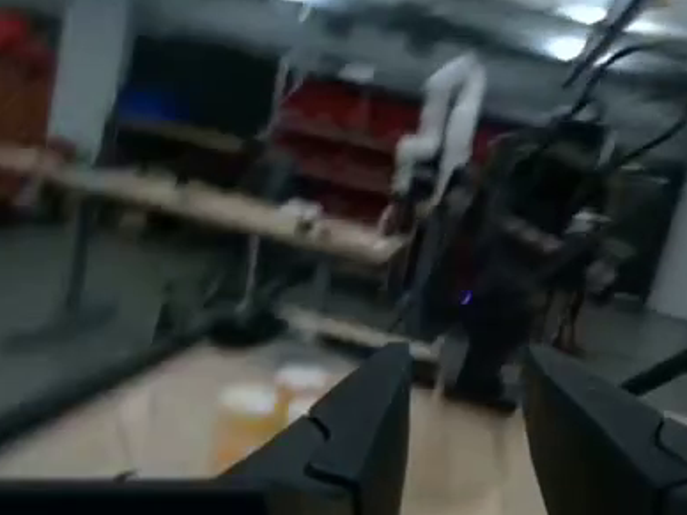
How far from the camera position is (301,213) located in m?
2.554

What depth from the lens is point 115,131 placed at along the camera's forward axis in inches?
133.53

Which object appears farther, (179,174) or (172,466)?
(179,174)

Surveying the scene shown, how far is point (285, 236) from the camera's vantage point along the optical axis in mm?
2090

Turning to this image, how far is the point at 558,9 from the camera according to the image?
3784mm

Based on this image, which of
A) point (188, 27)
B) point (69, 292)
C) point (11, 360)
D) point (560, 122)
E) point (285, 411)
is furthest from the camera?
point (188, 27)

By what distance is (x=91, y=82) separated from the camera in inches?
179.99

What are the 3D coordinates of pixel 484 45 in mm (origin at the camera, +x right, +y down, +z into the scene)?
(1031, -1553, 4126)

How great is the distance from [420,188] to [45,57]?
122.60 inches

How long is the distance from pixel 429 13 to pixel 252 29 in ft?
4.430

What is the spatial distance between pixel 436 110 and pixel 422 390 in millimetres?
1853

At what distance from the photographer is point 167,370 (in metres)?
0.655

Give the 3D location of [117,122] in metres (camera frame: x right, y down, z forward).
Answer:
(-1.236, -0.744, 3.385)

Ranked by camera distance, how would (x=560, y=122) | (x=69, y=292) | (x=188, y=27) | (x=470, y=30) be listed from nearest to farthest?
(x=560, y=122) → (x=69, y=292) → (x=470, y=30) → (x=188, y=27)

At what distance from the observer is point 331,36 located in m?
4.385

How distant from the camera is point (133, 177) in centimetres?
265.7

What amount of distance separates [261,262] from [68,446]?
2.747 metres

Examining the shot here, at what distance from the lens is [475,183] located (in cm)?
51.1

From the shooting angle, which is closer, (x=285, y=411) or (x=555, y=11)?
(x=285, y=411)

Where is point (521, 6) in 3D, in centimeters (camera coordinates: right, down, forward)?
(122.1, -172.8, 384.2)

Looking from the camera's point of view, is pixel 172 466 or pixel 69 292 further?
pixel 69 292

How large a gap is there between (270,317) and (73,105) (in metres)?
4.426

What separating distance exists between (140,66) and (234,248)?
1376mm
